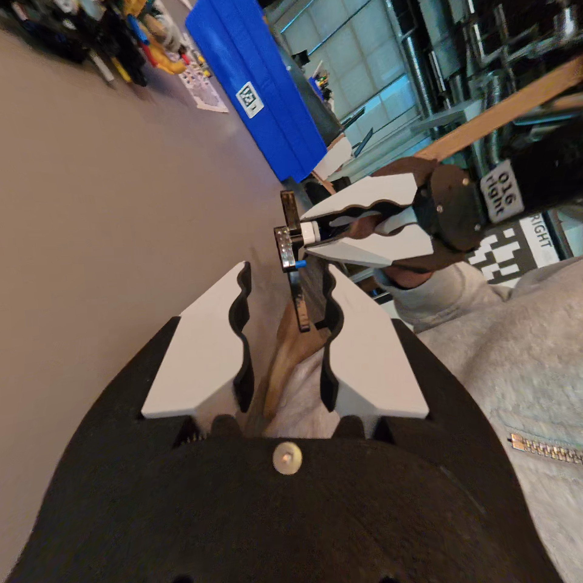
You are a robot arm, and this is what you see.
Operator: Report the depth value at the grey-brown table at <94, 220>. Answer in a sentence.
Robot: The camera is separated from the grey-brown table at <94, 220> by 12.8cm.
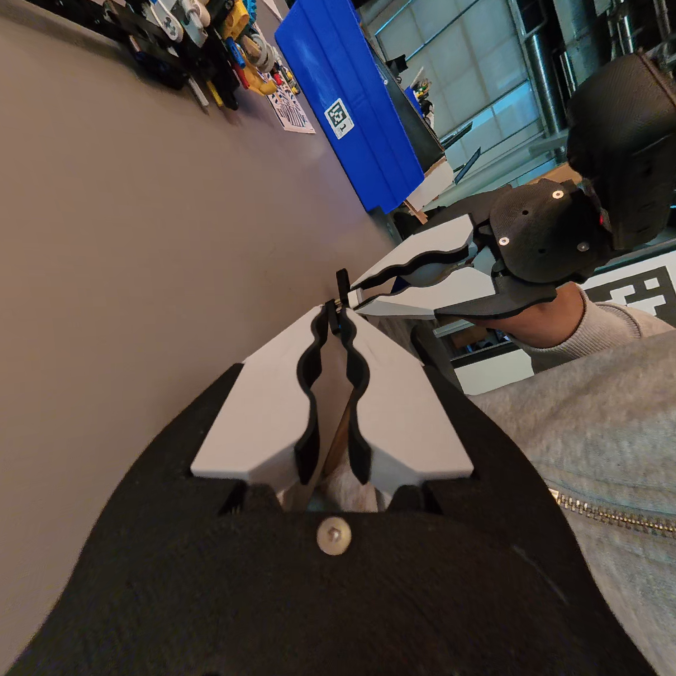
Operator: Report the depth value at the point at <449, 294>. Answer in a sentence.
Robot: The camera is separated from the point at <449, 294> by 20.2cm.
